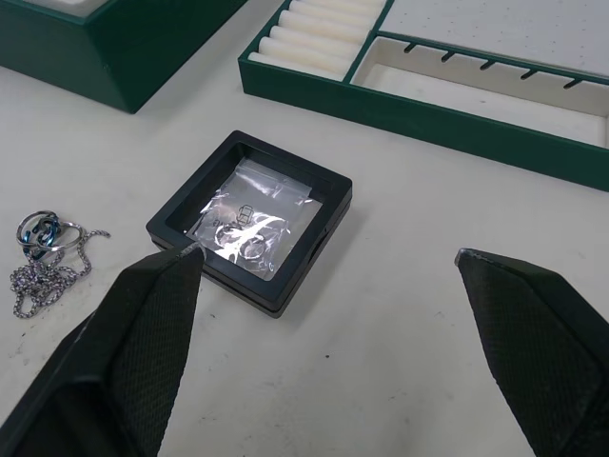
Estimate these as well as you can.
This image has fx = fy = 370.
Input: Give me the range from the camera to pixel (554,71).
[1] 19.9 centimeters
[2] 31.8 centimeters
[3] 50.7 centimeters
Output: 1
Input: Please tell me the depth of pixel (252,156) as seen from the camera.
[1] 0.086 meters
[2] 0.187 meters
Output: 2
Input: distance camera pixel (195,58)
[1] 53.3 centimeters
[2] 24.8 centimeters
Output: 2
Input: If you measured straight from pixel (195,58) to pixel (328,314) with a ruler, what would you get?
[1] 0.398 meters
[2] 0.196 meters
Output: 2
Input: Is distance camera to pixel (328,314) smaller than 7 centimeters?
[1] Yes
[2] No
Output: 2
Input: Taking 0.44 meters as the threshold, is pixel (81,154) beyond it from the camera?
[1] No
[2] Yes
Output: 1
